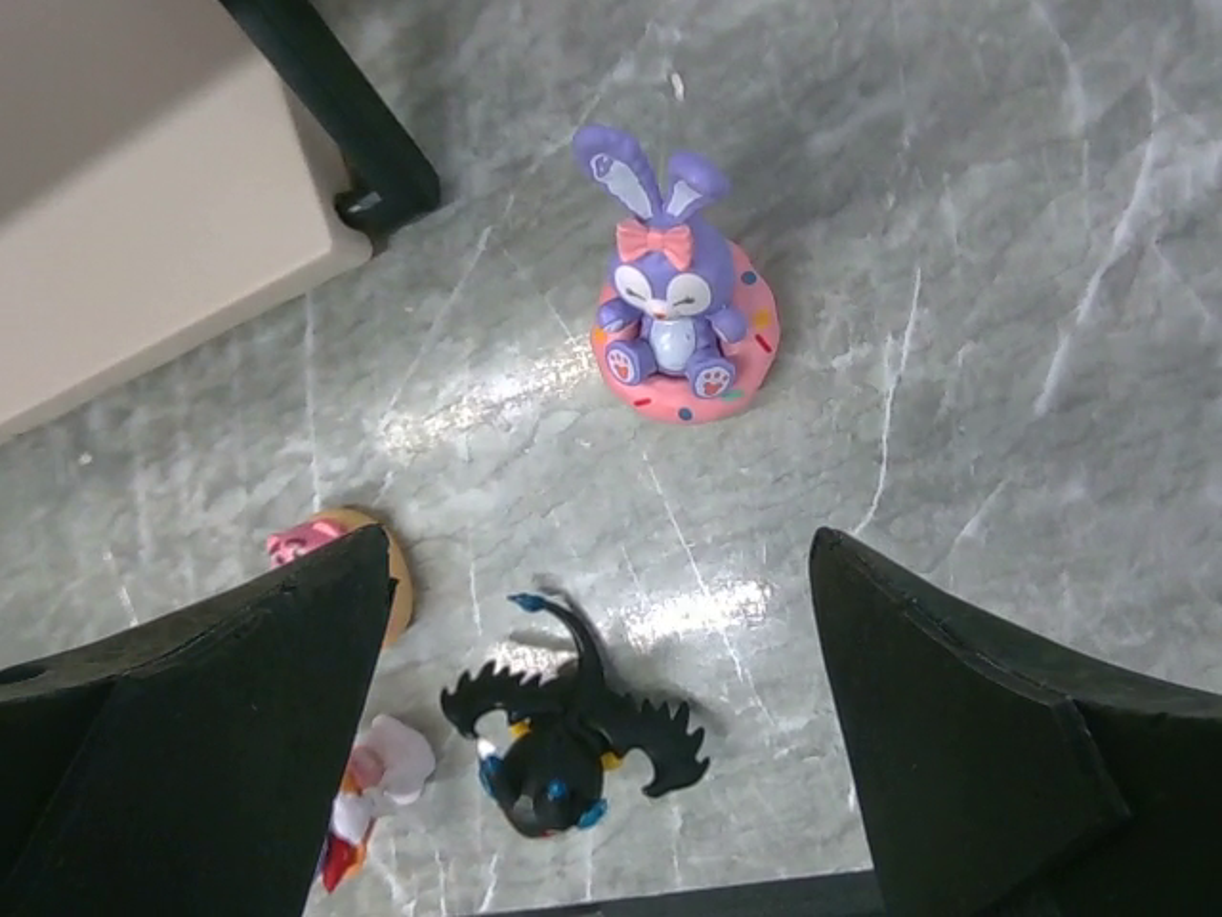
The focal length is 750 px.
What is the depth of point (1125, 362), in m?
0.219
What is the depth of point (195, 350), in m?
0.332
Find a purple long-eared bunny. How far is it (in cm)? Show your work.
Pixel: (673, 262)
Edge pixels: (609, 267), (730, 250)
Span in the image = √((730 − 609)² + (267 − 250)²) = 122 px
True span ≈ 3.5 cm
Distance from the camera = focal length × true span ÷ span in the image = 750 × 3.5 ÷ 122 = 21.5 cm
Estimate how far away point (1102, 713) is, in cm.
6.0
